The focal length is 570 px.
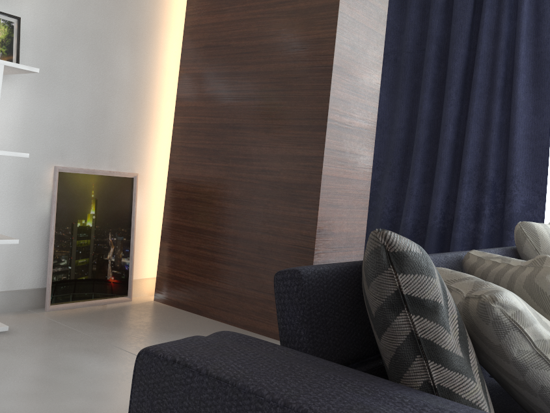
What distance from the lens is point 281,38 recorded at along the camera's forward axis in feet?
9.08

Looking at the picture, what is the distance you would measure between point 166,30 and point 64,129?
86 cm

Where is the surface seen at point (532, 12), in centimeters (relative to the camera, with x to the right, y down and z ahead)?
(167, -125, 361)

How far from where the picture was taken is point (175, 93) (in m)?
3.38

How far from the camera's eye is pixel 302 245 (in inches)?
105

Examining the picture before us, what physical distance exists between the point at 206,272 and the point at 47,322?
0.78 metres

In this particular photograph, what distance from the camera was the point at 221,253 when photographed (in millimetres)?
2972

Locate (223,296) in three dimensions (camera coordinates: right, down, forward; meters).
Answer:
(-0.26, 0.45, 2.95)

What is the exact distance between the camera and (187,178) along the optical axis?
10.3 feet

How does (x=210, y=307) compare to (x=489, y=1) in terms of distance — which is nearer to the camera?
(x=210, y=307)

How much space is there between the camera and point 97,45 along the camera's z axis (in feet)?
9.65

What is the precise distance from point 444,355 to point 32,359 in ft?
6.04

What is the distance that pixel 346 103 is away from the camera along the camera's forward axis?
8.85 feet

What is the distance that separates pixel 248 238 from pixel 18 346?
3.60ft

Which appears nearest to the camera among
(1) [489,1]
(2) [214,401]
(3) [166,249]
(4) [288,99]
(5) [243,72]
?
(2) [214,401]

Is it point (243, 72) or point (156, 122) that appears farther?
point (156, 122)

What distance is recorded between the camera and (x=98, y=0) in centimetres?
291

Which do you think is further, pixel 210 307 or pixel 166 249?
pixel 166 249

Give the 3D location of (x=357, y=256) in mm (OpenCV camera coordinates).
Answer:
(419, 254, 2928)

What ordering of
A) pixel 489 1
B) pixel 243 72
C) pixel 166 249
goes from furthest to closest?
pixel 489 1, pixel 166 249, pixel 243 72

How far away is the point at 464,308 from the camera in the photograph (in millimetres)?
913

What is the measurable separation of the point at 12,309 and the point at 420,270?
8.26ft

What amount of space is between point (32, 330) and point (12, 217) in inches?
21.7
